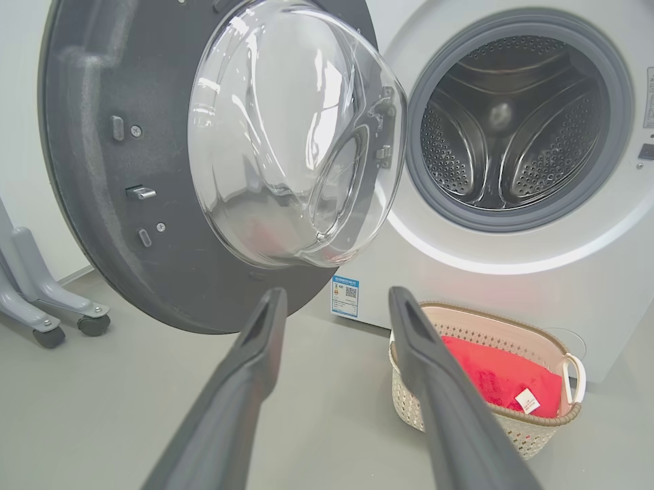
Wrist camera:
The distance between the lens and the point at (203, 107) is 24.2 cm.
From the viewpoint of this photo, the point at (367, 288) is 72.6 cm away.
Taking depth into account, the point at (367, 288) and the point at (203, 107) are 55.1 cm apart.
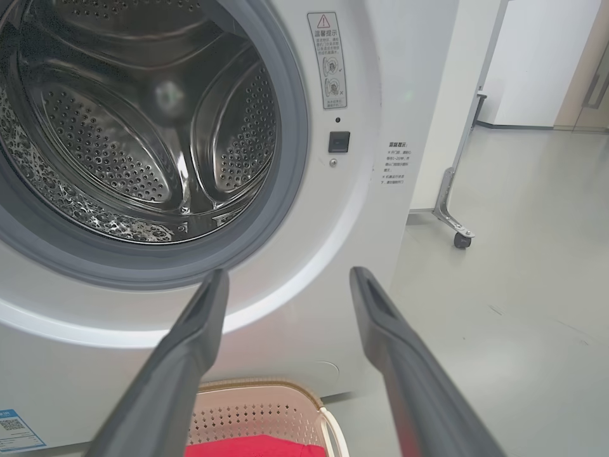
The distance between the lens and the point at (73, 341) is 33.3 cm.
From the viewpoint of this photo, the point at (435, 178) is 114.3 cm away.
Taking depth into account, the point at (11, 308) and the point at (28, 259) are 6.2 cm apart.
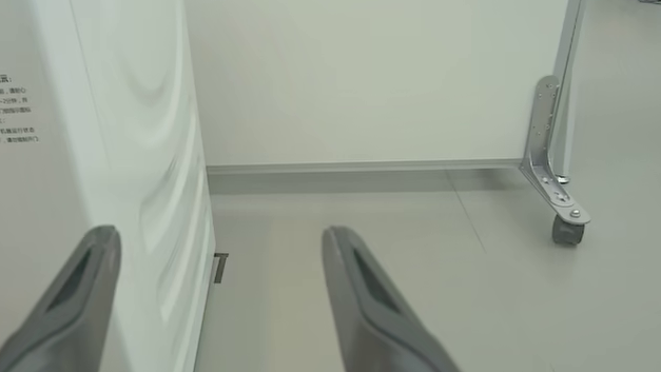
The distance between the lens and the point at (658, 119) is 143.1 cm.
From the viewpoint of this photo, the point at (536, 30) is 94.8 cm away.
Taking depth into account, the point at (658, 119) and the point at (547, 339) are 89.0 cm apart.
